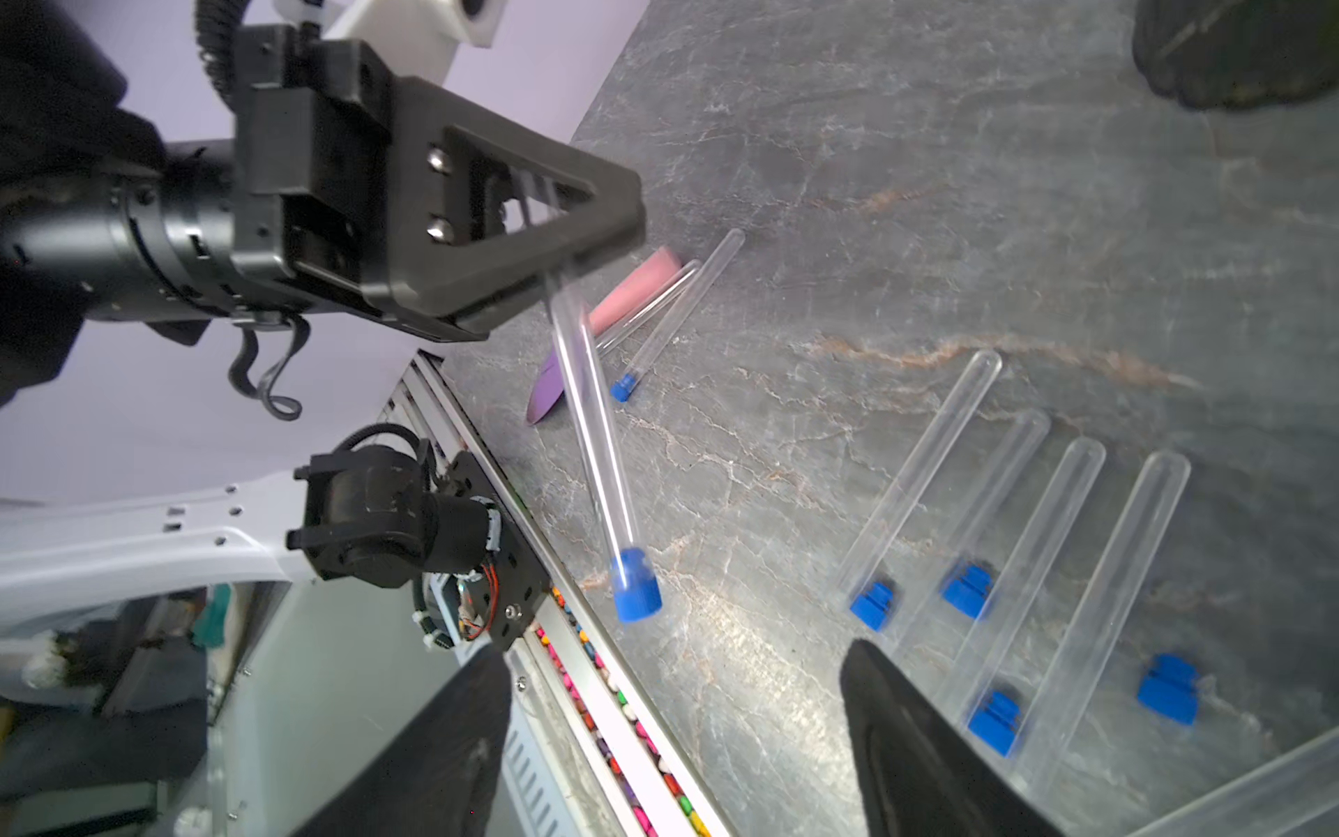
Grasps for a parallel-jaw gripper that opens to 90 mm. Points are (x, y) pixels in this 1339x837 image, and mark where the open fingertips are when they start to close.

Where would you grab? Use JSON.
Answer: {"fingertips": [[1078, 642], [1278, 746]]}

